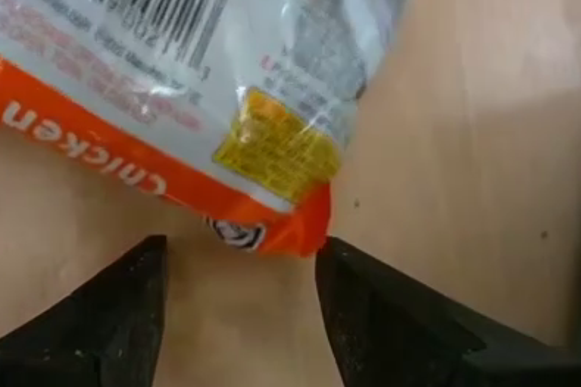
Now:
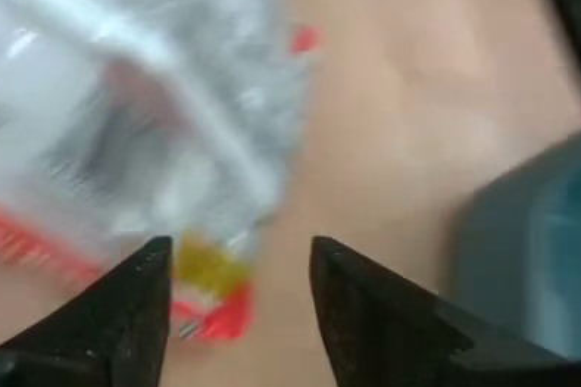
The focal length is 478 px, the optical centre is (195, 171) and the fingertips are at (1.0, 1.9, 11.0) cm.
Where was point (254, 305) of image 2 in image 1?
[335, 203]
